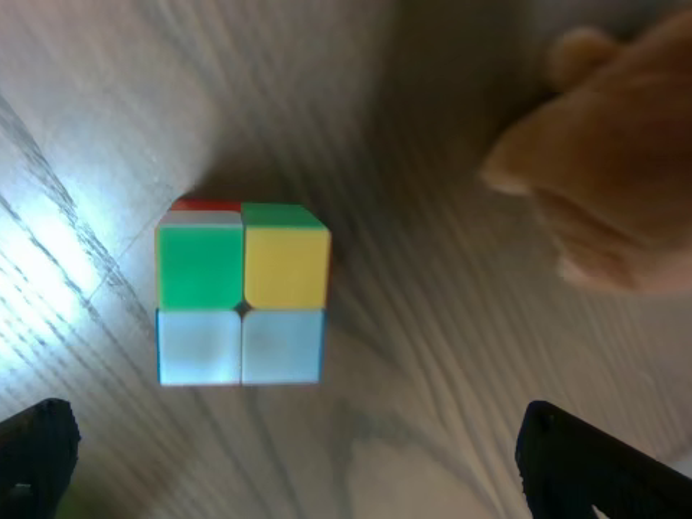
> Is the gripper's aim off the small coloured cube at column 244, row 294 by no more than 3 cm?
Yes
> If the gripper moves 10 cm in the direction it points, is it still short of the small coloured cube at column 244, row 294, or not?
No
